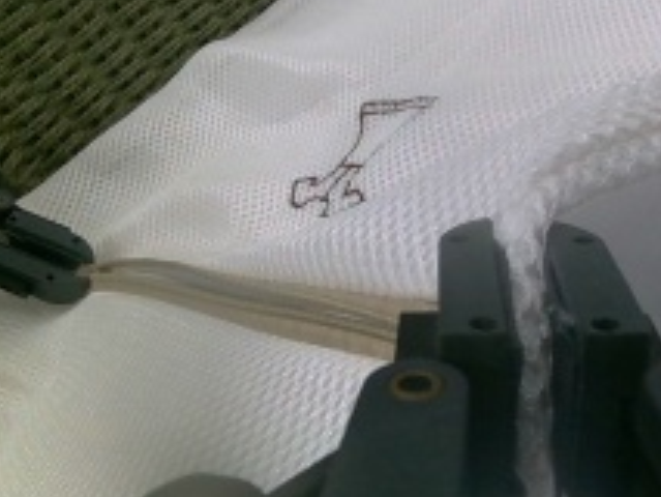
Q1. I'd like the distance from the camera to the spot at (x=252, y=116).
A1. I'd estimate 14.3 inches.

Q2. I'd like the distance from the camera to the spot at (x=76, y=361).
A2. I'd estimate 11.5 inches.

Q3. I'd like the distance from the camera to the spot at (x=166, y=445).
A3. I'd estimate 9.1 inches.

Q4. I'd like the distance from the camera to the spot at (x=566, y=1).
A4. I'd estimate 11.8 inches.

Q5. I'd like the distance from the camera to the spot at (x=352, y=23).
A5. I'd estimate 15.1 inches.

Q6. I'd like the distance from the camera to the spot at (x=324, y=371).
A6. I'd estimate 8.4 inches.

